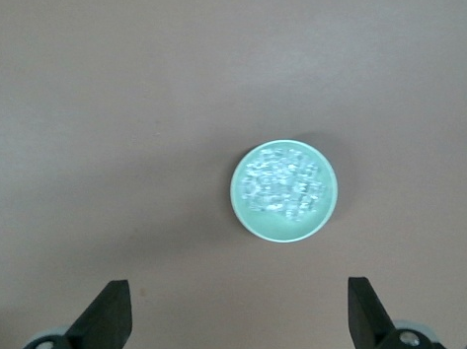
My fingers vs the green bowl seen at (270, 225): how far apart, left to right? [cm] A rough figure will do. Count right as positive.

+2

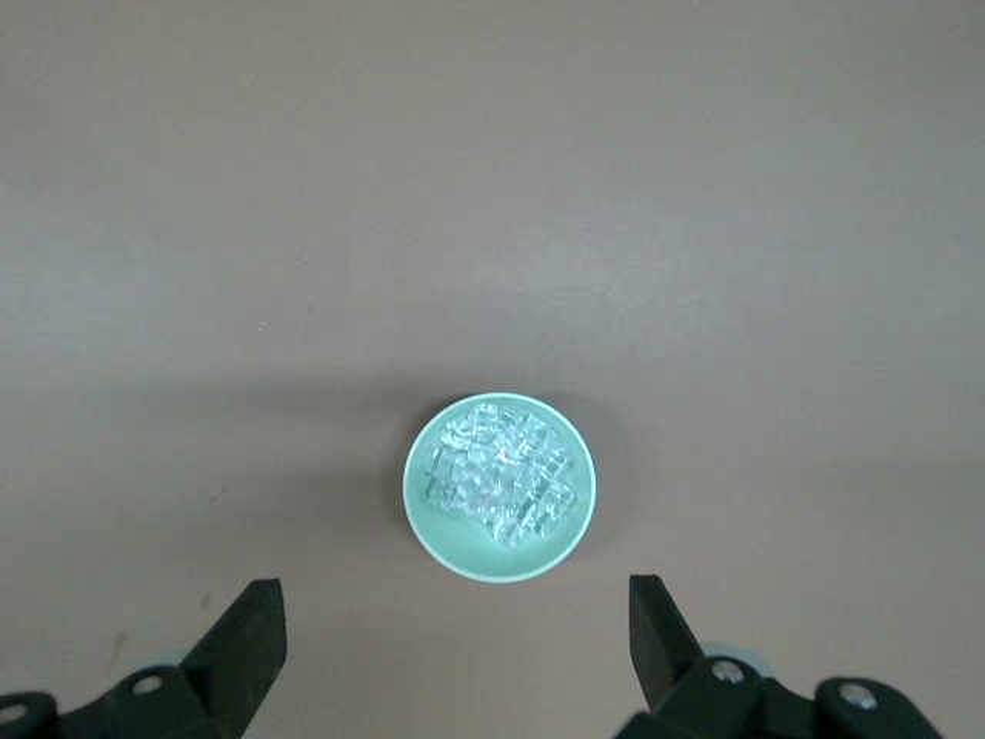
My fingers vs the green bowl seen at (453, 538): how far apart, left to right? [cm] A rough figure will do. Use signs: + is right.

-2

